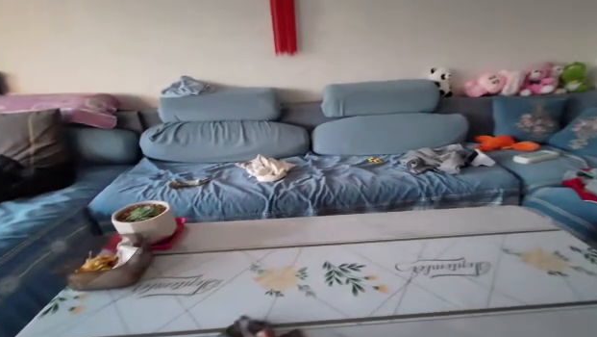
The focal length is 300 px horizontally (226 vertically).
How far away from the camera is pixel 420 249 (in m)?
0.700

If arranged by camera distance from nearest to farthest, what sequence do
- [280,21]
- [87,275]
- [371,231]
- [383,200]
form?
[87,275] → [371,231] → [383,200] → [280,21]

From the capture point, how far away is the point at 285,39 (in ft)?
5.363

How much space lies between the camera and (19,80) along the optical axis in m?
1.785

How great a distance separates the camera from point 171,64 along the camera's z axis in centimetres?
172.0

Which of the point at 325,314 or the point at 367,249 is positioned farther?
the point at 367,249

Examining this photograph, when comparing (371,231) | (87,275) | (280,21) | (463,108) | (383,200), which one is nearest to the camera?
(87,275)

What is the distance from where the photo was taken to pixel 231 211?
1.217m

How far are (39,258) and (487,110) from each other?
2.322m

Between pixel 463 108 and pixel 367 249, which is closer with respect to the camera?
pixel 367 249

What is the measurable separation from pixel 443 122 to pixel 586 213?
0.882m

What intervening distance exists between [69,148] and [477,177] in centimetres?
194.1

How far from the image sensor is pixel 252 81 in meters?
1.727

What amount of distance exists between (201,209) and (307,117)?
0.868 m

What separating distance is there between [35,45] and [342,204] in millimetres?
1886

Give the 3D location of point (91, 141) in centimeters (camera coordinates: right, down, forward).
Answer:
(-106.4, -17.7, 162.2)

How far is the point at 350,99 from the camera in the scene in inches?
65.89

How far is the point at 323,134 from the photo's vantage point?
5.459 feet

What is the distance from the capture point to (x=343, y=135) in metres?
1.663

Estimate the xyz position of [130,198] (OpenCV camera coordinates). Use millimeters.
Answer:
(-672, 165, 1224)

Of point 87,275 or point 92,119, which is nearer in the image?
point 87,275

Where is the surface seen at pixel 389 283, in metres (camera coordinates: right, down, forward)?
(0.191, 0.321, 0.594)

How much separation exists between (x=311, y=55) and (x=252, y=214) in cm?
119.9
